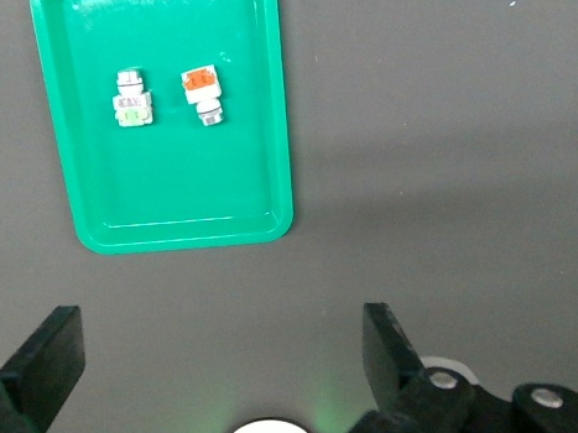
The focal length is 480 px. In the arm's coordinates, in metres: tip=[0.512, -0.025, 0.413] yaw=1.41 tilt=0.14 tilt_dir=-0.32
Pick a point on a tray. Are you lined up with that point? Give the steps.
Tray: at (178, 175)
Going straight down, the gripper lands at: (253, 127)
Gap right in the image ~ -0.093 m
Gap up in the image ~ -0.057 m
Image right, in the arm's axes = (cos(yaw), sin(yaw)) = (cos(1.41), sin(1.41)) = (0.160, 0.987)
Image up, in the arm's axes = (-sin(yaw), cos(yaw)) = (-0.987, 0.160)
Move = gap right * image right + gap up * image up = -0.093 * (0.160, 0.987) + (-0.057) * (-0.987, 0.160) = (0.041, -0.101) m
Target = tip + move = (0.512, -0.025) + (0.041, -0.101) = (0.553, -0.126) m
Distance to move = sqrt(0.041**2 + (-0.101)**2) = 0.109 m
Lined up (within 0.02 m)? 0.109 >= 0.02, so no
